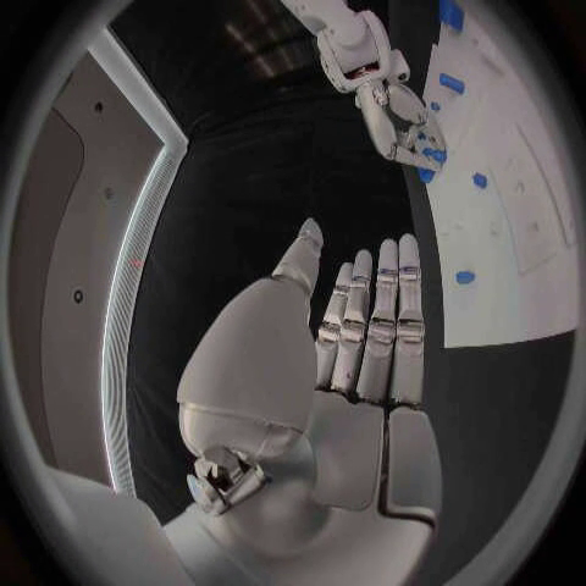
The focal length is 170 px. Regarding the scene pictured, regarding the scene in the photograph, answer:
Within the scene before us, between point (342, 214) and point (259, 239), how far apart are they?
453 mm

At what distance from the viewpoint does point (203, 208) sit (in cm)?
104.9

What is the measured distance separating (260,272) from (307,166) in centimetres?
59.8

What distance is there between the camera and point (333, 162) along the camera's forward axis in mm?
879

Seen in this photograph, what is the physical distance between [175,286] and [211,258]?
0.34 m

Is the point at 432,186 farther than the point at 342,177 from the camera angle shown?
No

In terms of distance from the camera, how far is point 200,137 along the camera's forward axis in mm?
1339

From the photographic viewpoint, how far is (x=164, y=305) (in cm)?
94.2

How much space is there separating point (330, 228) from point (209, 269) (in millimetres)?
712

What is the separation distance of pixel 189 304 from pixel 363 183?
45.51 inches

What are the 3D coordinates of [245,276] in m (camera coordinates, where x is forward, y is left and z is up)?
(0.851, 0.267, 0.067)

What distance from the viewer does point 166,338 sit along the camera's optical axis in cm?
87.8

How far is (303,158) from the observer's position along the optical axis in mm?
935

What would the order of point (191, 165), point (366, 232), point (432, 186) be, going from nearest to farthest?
point (432, 186) → point (366, 232) → point (191, 165)

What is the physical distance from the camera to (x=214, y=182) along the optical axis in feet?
3.56

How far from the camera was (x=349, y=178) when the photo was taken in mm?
834

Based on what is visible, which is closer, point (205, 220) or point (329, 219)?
point (329, 219)

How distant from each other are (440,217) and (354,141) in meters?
0.96

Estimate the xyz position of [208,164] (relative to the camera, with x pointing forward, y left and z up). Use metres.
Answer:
(1.177, 0.782, 0.903)

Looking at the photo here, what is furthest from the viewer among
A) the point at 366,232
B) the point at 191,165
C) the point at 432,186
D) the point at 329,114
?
the point at 191,165

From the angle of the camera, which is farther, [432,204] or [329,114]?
[329,114]

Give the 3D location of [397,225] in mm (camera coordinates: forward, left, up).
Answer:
(727, -504, 271)

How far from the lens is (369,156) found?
32.93 inches
